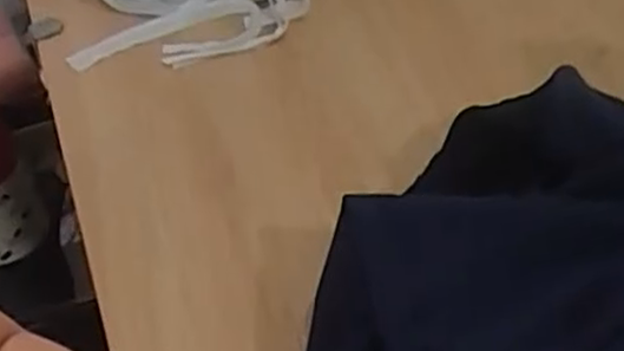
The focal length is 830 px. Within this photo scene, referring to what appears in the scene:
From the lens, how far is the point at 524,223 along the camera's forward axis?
1.251 ft

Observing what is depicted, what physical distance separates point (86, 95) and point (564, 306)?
381 millimetres

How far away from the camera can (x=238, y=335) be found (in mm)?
479

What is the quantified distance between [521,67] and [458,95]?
5.0 centimetres

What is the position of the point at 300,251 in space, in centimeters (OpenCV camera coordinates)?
(-0.7, 4.6, 50.9)

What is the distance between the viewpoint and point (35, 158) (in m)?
0.977

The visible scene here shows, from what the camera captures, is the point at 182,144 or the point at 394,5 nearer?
the point at 182,144

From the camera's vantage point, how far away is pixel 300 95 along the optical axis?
59.3cm

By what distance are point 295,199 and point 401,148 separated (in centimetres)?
8.6

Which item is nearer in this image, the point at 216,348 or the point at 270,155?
the point at 216,348

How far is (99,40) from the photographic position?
627 millimetres

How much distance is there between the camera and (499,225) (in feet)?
1.257

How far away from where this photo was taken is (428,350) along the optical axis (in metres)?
0.357

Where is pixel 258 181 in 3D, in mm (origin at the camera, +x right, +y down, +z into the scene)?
(-35, 4, 538)

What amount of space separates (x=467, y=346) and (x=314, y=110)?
0.877 ft

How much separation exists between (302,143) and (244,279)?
0.109m

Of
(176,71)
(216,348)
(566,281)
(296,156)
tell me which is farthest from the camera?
(176,71)

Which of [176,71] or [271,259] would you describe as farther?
[176,71]

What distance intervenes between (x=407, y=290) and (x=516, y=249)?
0.170 ft

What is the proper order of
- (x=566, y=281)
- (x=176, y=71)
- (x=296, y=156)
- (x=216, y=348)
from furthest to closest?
(x=176, y=71) → (x=296, y=156) → (x=216, y=348) → (x=566, y=281)

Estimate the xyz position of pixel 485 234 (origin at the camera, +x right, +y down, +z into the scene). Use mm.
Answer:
(79, 27, 381)

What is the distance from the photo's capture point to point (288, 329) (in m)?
0.477

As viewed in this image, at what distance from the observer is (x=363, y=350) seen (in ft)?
1.202
